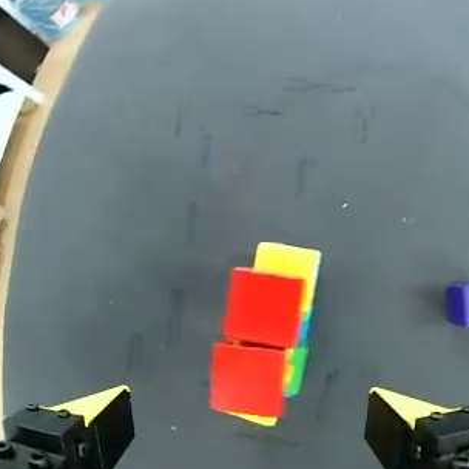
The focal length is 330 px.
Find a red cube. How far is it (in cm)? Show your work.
Pixel: (261, 301)
Opposite edges: (227, 302), (300, 314)
Size in pixels = √((300 − 227)² + (314 − 302)²) = 74 px
Actual size ≈ 3.0 cm
Distance = focal length × actual size / size in pixels = 330 × 3.0 / 74 = 13.4 cm
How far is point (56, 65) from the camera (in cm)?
114.6
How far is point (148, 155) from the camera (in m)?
0.271
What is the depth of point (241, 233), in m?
0.254
